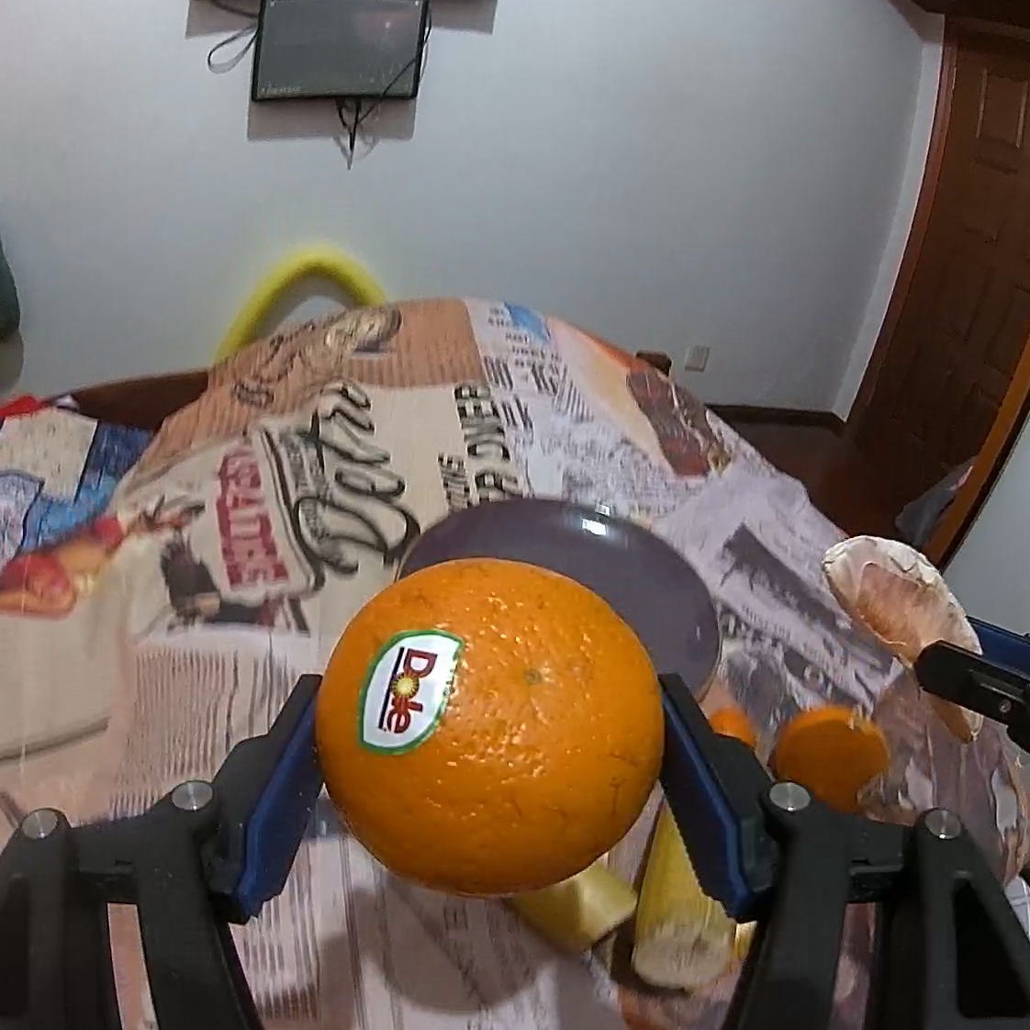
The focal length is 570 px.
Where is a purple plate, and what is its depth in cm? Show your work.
Location: (607, 554)
Endpoints: (443, 518), (718, 631)
Apparent size = √((718 − 443)² + (631 − 518)²) = 297 px
Real size ≈ 19.0 cm
Depth = focal length × real size ÷ apparent size = 570 × 19.0 ÷ 297 = 36.5 cm
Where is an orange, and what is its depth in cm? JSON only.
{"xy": [489, 707], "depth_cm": 8.0}
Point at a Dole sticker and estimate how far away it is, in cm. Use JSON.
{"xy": [408, 690], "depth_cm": 8.2}
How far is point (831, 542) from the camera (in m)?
0.457
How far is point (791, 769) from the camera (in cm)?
23.2
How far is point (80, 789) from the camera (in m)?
0.208
